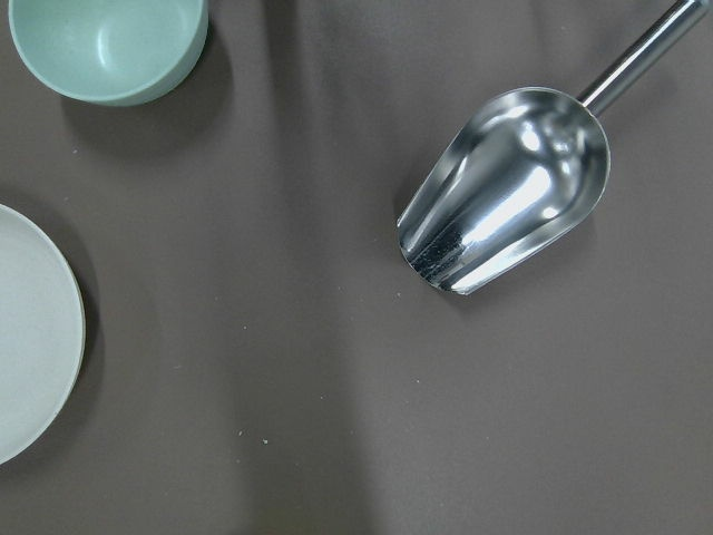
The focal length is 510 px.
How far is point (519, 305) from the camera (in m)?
0.363
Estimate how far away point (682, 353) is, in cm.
35.3
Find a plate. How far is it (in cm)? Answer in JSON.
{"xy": [33, 334], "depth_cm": 38.5}
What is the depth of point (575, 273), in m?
0.361
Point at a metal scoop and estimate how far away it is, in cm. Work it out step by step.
Location: (507, 188)
Endpoints: (518, 89), (606, 183)
Size in pixels = √((606 − 518)² + (183 − 89)²) = 129 px
Actual size ≈ 8.2 cm
Distance from the camera = focal length × actual size / size in pixels = 510 × 8.2 / 129 = 32.4 cm
